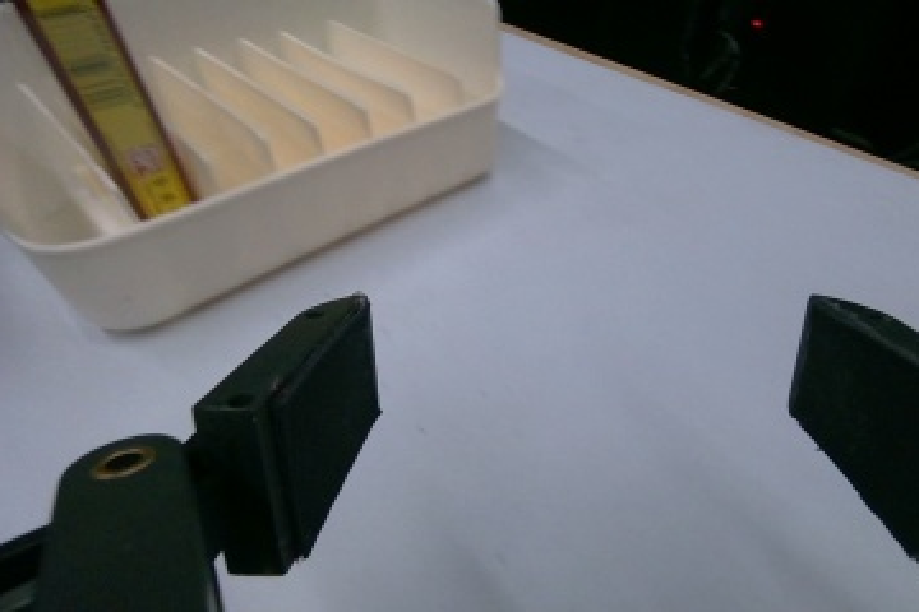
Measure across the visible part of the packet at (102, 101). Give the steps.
Physical size ≈ 2.2 cm
Edge pixels: (80, 114), (138, 81)
Apparent size = √((138 − 80)² + (114 − 81)²) = 67 px
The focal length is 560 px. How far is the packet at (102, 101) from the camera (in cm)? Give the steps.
Distance = focal length × physical size / apparent size = 560 × 2.2 / 67 = 18.4 cm
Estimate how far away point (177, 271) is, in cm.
21.7
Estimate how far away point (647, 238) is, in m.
0.289
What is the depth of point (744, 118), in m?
0.404
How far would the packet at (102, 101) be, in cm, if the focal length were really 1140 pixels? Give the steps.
Distance = focal length × physical size / apparent size = 1140 × 2.2 / 67 = 37.4 cm
